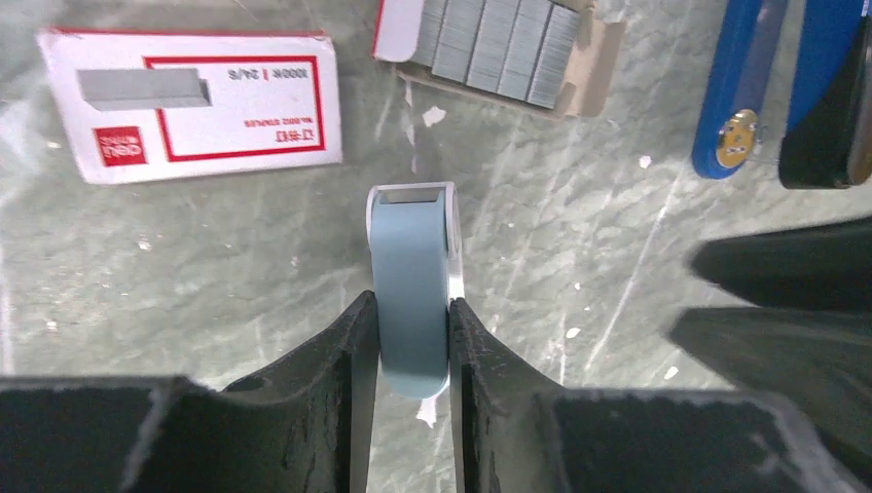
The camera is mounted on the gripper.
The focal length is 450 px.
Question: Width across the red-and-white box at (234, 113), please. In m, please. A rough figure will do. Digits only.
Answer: 0.04

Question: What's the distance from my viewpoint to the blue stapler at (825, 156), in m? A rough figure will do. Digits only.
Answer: 0.18

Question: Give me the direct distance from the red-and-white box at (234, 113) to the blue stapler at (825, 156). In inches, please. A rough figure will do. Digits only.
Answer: 9

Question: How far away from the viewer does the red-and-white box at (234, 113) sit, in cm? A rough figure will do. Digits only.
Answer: 12

